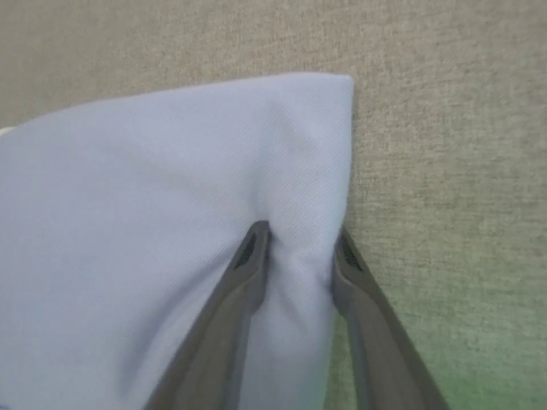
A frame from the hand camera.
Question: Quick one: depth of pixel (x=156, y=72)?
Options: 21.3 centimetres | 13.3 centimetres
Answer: 13.3 centimetres

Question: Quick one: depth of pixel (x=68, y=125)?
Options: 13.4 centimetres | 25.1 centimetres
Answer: 13.4 centimetres

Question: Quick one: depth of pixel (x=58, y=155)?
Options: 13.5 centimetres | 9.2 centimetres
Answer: 13.5 centimetres

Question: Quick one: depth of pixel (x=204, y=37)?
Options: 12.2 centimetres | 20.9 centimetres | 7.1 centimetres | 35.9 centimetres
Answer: 12.2 centimetres

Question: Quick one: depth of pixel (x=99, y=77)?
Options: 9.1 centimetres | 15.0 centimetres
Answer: 15.0 centimetres

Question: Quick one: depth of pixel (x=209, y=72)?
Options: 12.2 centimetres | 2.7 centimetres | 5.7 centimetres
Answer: 12.2 centimetres

